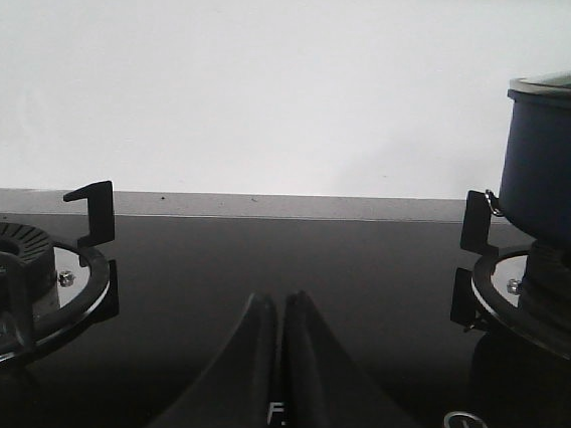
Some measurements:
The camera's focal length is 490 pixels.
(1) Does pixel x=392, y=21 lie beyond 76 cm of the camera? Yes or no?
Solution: no
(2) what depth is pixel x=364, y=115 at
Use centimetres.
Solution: 56.0 cm
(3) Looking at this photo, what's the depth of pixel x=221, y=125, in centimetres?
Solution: 55.4 cm
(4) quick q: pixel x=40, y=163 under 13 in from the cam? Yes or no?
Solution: no
